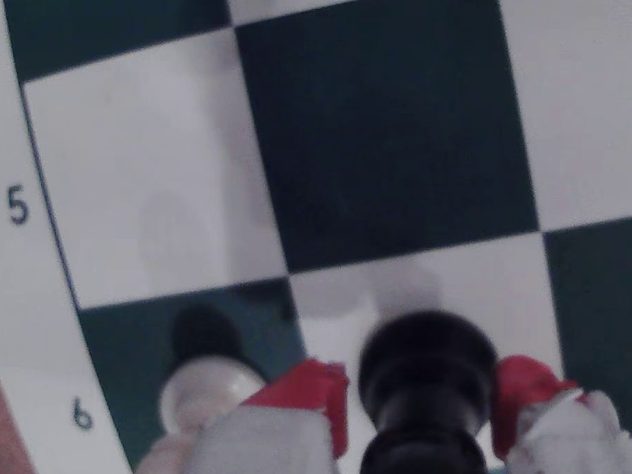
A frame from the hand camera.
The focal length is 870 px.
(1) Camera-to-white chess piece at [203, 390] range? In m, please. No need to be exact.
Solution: 0.12 meters
